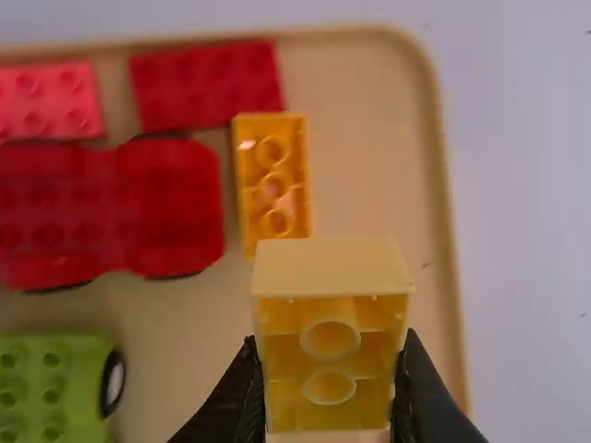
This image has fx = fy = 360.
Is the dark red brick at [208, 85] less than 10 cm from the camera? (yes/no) no
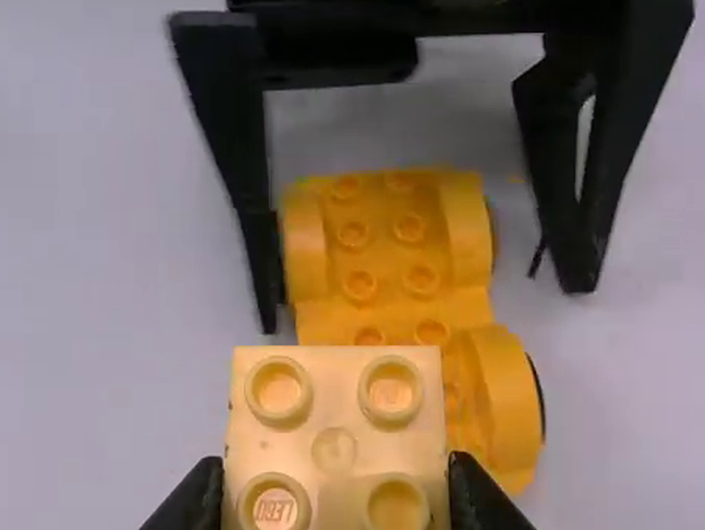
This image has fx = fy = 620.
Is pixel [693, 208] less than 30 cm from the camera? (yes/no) yes
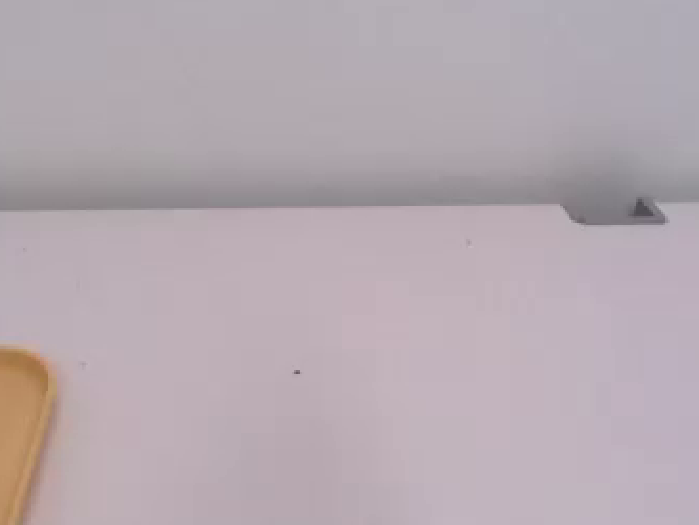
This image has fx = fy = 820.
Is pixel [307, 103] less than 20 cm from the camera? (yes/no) no
